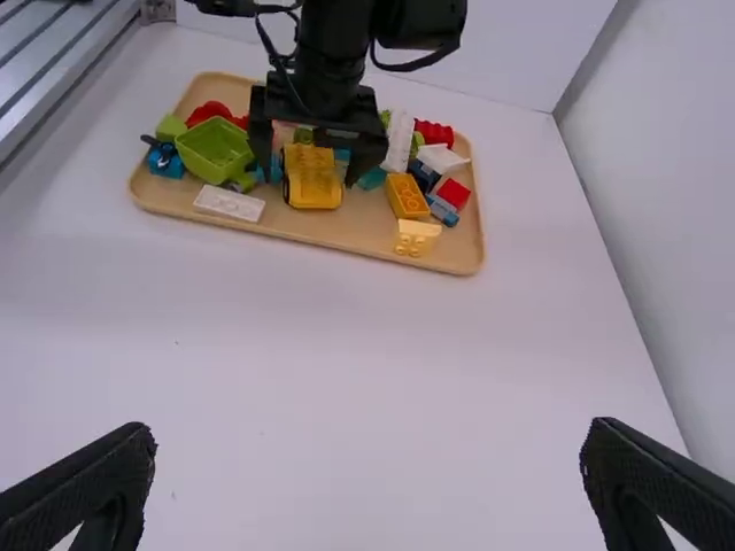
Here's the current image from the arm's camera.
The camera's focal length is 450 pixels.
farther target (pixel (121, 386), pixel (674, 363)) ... pixel (674, 363)
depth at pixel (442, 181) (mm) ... 573
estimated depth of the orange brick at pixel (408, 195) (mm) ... 517
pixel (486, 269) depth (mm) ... 506
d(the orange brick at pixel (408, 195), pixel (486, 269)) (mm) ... 121
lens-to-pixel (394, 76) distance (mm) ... 735
